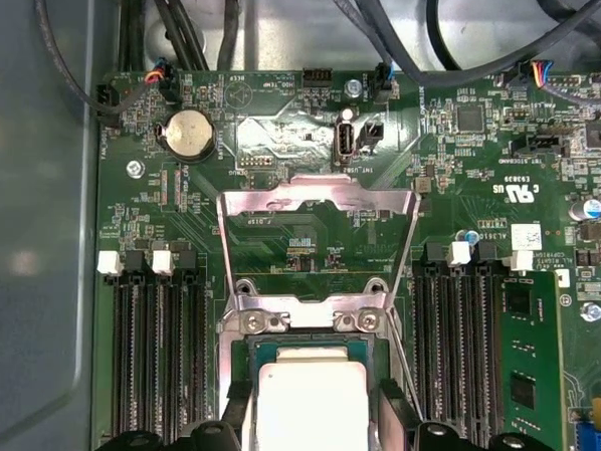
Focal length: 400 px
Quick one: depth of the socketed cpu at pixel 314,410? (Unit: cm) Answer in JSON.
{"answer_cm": 14.9}
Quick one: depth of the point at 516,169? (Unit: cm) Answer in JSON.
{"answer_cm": 17.7}
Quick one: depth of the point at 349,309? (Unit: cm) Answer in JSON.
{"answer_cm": 16.3}
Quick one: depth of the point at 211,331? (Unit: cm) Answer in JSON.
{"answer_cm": 16.3}
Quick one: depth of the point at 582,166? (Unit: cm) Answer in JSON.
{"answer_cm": 17.8}
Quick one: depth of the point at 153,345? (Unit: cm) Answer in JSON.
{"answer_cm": 16.0}
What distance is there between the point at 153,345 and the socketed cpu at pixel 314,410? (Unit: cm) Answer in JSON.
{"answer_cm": 6.9}
